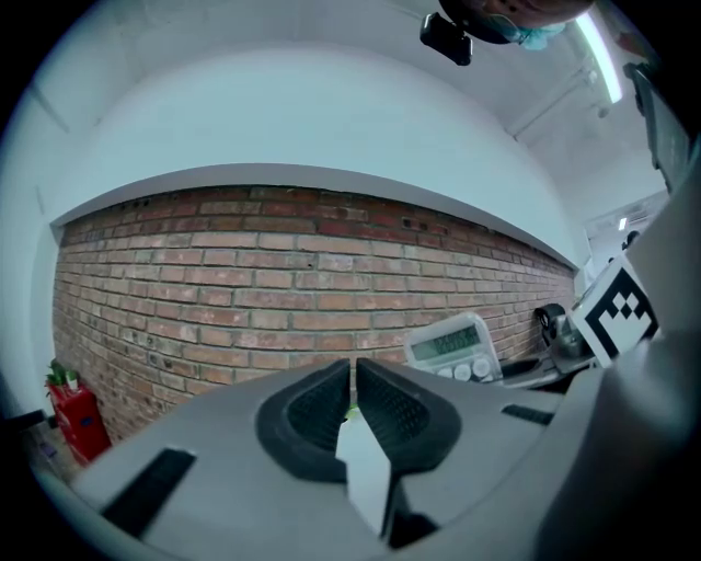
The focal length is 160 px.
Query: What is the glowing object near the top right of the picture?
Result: It is a long, bright ceiling light.
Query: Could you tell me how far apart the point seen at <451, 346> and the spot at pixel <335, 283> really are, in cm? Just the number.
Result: 37
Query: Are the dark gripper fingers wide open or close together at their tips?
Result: Close together.
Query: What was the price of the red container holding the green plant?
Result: The photo cannot show that.
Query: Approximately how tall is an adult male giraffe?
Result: About five metres.
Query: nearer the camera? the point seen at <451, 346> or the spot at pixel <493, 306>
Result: point seen at <451, 346>
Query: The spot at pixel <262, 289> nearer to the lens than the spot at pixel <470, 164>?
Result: Yes.
